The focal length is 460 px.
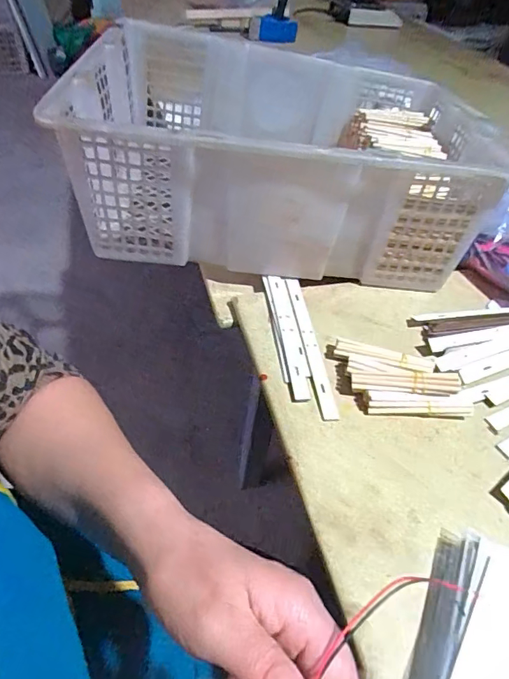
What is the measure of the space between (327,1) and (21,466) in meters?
2.44

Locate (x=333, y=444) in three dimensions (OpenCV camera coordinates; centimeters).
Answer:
(7.1, 9.4, 41.3)

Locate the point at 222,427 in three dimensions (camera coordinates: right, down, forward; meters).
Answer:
(-0.046, 0.127, 0.663)

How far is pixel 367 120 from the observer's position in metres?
0.66

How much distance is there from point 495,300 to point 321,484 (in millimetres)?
361

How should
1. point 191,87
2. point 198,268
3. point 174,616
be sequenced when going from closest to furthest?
1. point 174,616
2. point 198,268
3. point 191,87

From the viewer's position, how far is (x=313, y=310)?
0.53 metres

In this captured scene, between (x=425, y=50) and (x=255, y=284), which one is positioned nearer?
(x=255, y=284)

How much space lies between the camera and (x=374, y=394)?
43.3 cm

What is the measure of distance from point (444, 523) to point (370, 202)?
1.023ft

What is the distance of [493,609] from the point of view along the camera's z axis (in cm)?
30.2

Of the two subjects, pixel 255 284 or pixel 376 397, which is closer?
pixel 376 397

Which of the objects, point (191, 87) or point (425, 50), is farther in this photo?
point (425, 50)

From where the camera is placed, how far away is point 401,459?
40.7cm

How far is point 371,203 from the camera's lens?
1.560ft

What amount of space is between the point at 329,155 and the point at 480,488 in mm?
325

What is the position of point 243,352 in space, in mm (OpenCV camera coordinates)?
(-14, 17, 620)

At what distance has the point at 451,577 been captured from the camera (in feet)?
1.07

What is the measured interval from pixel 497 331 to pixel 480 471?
178 mm

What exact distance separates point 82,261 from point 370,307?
34.5 centimetres

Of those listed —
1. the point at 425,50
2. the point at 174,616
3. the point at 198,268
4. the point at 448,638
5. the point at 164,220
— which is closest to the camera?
the point at 174,616

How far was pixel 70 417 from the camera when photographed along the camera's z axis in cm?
33.8

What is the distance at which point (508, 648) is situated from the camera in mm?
292
